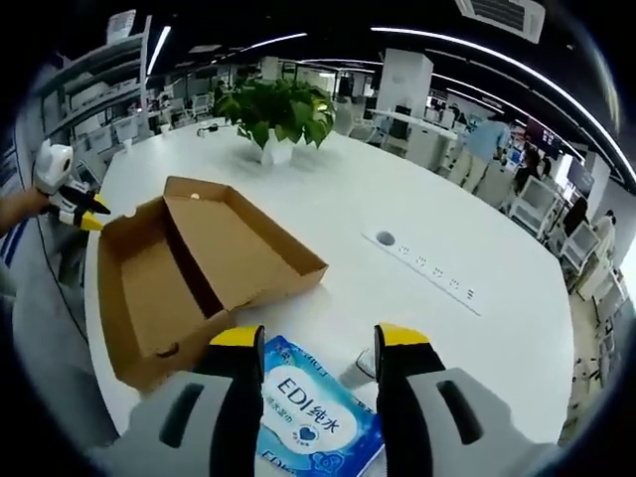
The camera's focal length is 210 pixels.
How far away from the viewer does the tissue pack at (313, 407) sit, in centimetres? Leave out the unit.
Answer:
15.1
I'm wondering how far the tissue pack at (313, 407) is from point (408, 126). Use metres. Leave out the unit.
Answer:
4.870
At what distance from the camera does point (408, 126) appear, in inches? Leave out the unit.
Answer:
150.7
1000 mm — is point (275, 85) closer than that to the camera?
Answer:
Yes
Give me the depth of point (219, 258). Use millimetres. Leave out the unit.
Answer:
244
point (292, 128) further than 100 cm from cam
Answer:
No
